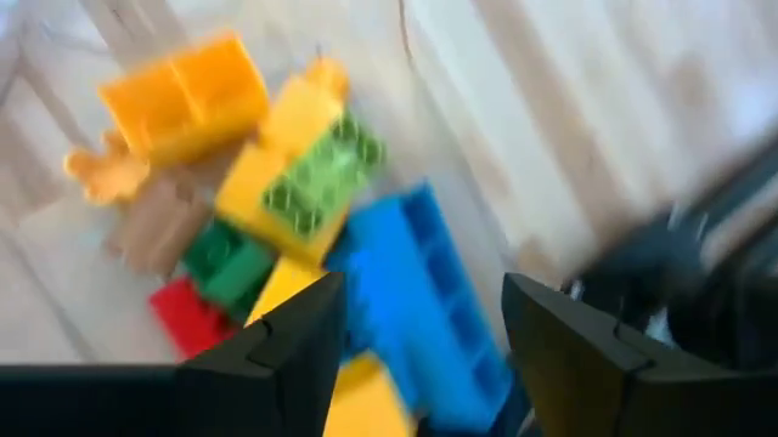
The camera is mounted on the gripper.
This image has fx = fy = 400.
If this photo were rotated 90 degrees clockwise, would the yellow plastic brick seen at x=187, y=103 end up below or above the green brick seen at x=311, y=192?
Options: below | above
above
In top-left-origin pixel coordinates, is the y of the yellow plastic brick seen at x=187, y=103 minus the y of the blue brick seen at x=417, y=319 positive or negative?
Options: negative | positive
negative
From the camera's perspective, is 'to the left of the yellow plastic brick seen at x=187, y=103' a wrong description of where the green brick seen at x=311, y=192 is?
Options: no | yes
yes
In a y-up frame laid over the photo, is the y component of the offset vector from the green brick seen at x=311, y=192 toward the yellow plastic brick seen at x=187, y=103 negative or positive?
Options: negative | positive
positive
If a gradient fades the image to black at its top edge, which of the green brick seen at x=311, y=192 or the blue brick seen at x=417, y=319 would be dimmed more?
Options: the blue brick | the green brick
the green brick
